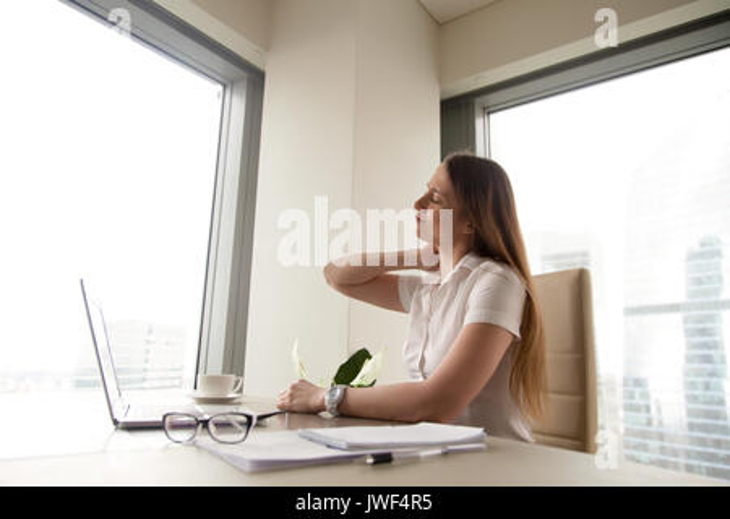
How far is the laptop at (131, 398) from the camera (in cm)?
80.5
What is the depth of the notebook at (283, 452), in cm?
49.2
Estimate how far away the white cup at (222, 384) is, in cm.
106.2
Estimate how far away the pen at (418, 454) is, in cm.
51.8
